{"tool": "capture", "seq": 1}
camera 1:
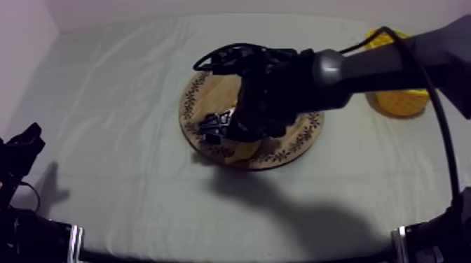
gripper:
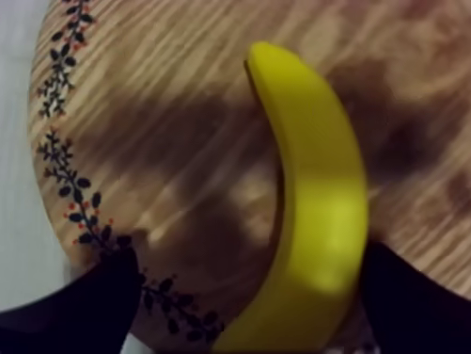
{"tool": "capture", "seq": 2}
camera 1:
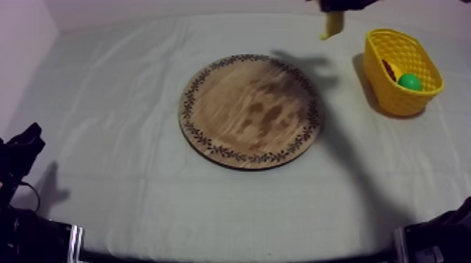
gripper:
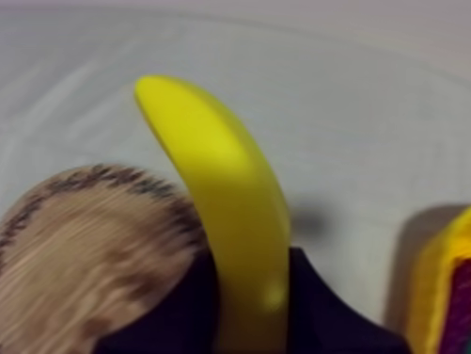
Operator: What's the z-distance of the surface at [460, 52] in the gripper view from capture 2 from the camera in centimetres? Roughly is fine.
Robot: approx. 35 centimetres
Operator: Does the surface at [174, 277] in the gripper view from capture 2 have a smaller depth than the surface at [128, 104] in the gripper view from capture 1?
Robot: no
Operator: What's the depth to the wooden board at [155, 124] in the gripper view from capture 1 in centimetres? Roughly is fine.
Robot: approx. 16 centimetres
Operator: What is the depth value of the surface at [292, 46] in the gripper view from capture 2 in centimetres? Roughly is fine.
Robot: approx. 41 centimetres
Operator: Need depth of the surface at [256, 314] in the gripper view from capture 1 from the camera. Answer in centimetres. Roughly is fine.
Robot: approx. 14 centimetres
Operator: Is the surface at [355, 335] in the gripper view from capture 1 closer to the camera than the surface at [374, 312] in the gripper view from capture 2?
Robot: yes
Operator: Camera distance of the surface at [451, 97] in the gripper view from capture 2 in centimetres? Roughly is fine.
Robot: approx. 38 centimetres
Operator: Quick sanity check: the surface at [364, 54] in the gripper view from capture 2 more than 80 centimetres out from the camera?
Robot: no
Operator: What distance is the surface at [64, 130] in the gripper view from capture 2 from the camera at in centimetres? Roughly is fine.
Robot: approx. 39 centimetres
